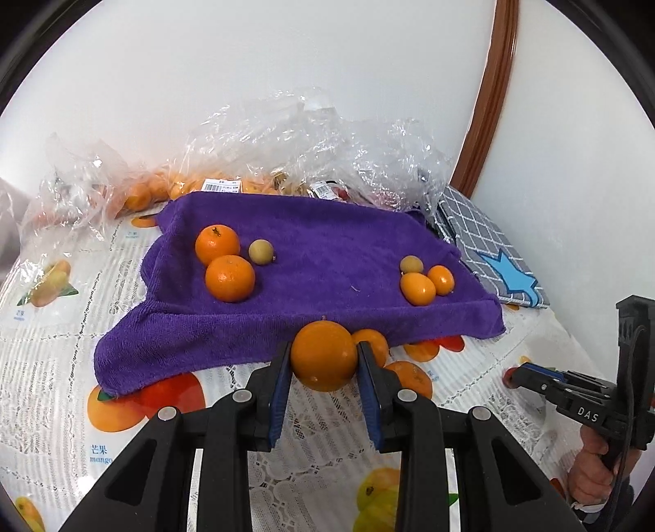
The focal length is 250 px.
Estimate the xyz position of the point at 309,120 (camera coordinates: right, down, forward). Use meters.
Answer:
(-0.024, -0.286, 0.373)

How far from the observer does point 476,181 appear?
1.960ft

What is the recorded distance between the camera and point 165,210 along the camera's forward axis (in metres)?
0.25

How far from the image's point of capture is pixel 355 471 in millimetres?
116

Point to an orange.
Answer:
[323, 355]

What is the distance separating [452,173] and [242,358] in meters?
0.75

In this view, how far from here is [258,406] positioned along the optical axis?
2.84 inches

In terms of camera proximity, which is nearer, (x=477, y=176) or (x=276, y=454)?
(x=276, y=454)

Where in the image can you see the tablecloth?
[49, 368]

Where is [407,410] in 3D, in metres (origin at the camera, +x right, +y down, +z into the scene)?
(0.027, 0.040, 0.070)

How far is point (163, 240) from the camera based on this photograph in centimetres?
17.8

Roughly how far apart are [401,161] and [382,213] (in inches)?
4.46

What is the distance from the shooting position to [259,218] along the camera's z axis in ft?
0.97

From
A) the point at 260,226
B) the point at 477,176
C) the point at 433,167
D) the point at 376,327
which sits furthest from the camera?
the point at 477,176

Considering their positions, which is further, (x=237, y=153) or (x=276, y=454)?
(x=237, y=153)

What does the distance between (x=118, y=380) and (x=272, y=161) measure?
1.192 feet

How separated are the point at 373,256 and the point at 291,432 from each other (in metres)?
0.23

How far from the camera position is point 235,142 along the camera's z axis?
1.085 ft

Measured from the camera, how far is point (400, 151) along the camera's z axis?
0.37 meters
